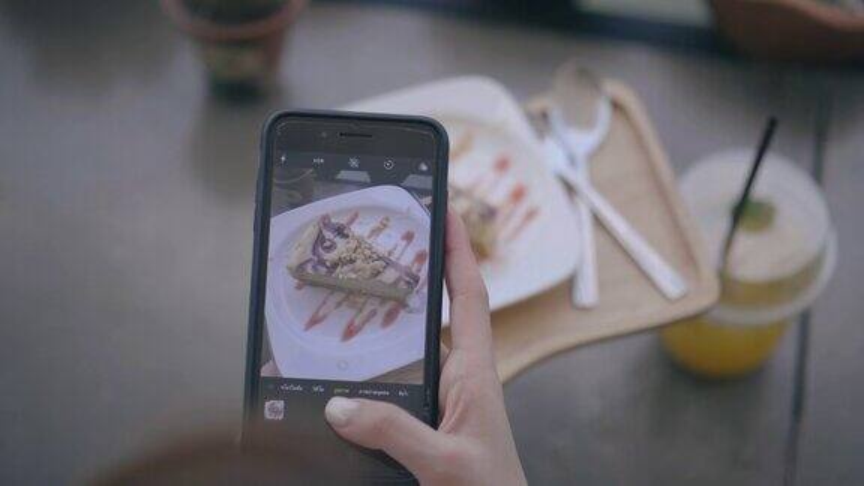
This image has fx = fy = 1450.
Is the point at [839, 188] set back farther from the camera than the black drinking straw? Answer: yep
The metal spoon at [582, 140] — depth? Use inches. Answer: Depth: 38.1 inches.
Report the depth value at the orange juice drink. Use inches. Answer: Estimated at 39.8 inches.
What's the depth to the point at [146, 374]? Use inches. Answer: It's roughly 44.5 inches from the lens.
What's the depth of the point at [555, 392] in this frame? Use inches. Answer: Roughly 45.0 inches.
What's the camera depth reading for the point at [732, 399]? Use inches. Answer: 45.1 inches from the camera.
